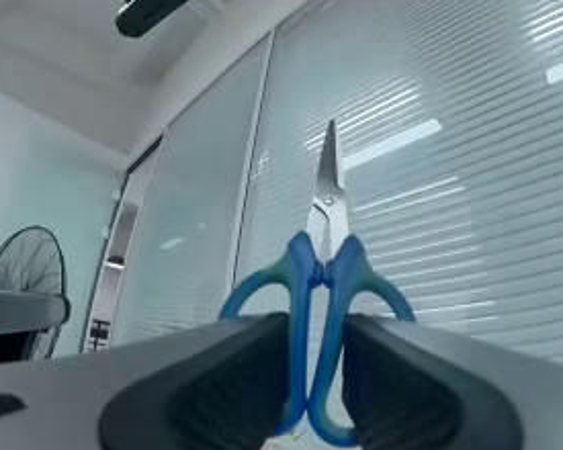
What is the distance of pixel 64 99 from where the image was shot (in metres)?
2.51

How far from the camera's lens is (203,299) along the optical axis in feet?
3.14

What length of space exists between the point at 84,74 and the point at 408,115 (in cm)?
333.8

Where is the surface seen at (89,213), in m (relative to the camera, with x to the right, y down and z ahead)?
(-1.670, -0.052, 2.517)

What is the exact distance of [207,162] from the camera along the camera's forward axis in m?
1.26

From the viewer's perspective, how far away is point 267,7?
4.591 feet

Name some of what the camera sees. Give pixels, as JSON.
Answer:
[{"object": "scissors", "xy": [318, 311]}]

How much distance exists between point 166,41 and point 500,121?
308.4 cm

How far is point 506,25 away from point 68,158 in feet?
10.16

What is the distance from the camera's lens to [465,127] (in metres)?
0.48

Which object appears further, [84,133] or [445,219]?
[84,133]

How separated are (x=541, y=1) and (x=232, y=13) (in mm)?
2063

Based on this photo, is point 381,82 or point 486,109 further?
point 381,82

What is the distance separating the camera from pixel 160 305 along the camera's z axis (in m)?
1.21

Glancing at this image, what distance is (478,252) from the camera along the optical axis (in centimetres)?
41.9

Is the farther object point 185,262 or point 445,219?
point 185,262

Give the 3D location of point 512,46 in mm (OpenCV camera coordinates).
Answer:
(436, -327, 424)

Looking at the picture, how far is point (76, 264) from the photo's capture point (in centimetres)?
238.6
